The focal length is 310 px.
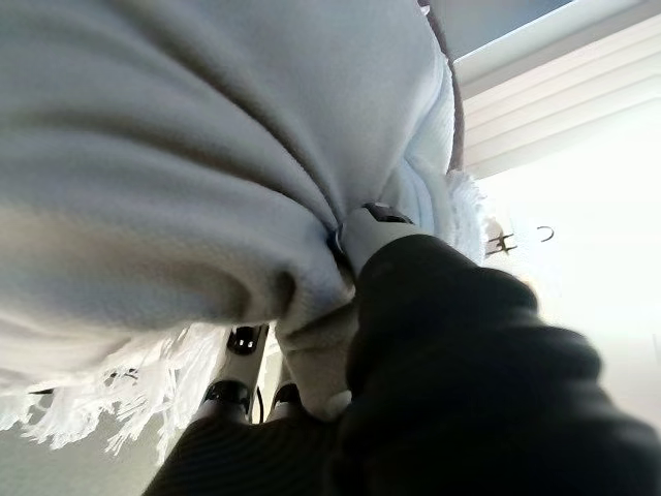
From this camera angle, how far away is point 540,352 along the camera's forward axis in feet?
0.15

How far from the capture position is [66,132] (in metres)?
0.07

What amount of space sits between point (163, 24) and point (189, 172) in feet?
0.11

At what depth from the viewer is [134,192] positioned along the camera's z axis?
7.2 cm

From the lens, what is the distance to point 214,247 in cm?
7.6

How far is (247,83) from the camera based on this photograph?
80 mm

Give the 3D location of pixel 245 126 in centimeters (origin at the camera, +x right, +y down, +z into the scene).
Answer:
(-2.0, -3.3, 8.2)

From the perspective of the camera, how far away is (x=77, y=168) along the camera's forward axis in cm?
6.9

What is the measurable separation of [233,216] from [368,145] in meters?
0.05

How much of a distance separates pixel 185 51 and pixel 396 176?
0.224 ft

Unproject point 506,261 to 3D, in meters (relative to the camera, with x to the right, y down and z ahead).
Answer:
(1.096, 0.063, 1.869)

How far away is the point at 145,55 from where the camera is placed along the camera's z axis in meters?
0.07

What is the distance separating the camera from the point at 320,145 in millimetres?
92

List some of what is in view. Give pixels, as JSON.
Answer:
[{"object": "fringe", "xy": [134, 397]}]
